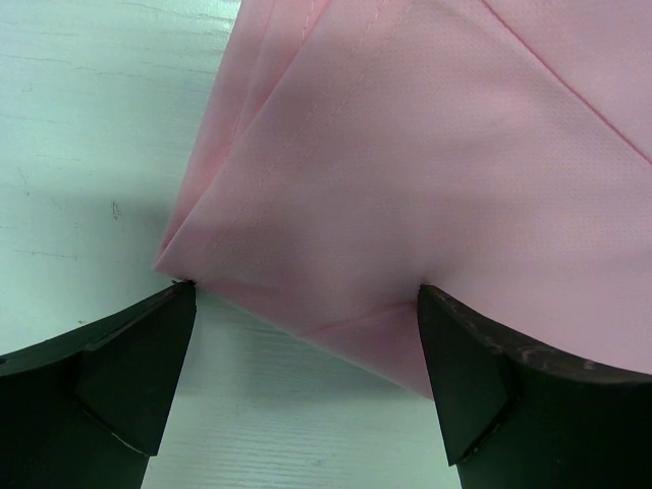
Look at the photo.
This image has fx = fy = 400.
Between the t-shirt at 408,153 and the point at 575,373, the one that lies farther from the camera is the t-shirt at 408,153.
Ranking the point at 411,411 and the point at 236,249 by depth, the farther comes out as the point at 411,411.
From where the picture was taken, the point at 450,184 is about 13 cm away.
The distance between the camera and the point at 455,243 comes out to 14 cm.
